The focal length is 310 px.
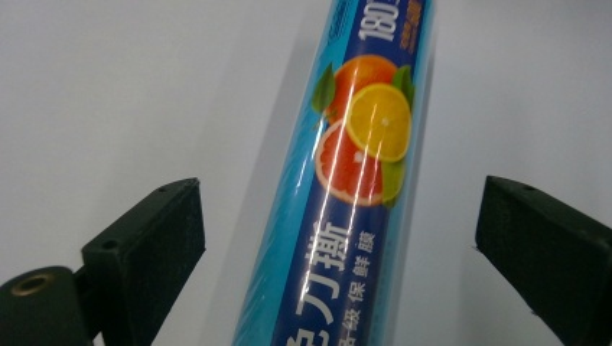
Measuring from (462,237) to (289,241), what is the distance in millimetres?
92

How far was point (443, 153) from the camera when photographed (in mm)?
165

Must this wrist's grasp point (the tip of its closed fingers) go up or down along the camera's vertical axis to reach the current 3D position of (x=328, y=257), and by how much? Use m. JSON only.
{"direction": "down", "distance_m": 0.022}

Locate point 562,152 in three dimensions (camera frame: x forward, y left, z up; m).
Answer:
(0.157, -0.131, 0.010)

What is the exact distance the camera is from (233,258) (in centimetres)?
16.3

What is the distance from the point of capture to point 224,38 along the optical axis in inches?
8.43

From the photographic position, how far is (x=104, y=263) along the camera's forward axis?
5.9 cm

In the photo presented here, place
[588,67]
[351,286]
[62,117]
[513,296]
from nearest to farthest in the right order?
[351,286] < [513,296] < [588,67] < [62,117]

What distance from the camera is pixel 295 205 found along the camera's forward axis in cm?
11.4

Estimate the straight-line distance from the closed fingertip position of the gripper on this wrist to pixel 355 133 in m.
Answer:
0.02

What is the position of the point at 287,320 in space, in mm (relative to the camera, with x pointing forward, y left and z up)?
(101, 5, -48)

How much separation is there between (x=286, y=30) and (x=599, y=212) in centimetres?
19.9

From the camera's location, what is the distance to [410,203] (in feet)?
0.52

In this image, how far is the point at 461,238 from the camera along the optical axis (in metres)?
0.15

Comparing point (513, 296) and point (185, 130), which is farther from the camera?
point (185, 130)

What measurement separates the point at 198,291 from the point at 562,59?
0.771 feet

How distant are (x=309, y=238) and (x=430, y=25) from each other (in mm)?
111

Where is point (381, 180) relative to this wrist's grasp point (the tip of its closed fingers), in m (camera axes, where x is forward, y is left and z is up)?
(0.000, -0.017, 0.004)

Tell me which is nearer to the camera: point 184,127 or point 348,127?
point 348,127

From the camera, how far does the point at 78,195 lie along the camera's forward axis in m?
0.19

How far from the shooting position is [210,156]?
0.18 m

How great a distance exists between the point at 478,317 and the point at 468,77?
0.13 m

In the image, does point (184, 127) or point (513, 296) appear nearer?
point (513, 296)

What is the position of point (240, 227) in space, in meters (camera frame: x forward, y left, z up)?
(0.168, 0.035, -0.029)

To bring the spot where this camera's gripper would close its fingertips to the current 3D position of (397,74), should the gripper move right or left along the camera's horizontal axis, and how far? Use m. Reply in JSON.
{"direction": "right", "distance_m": 0.027}

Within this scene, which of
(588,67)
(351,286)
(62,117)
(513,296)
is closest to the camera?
(351,286)

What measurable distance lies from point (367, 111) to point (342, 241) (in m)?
0.05
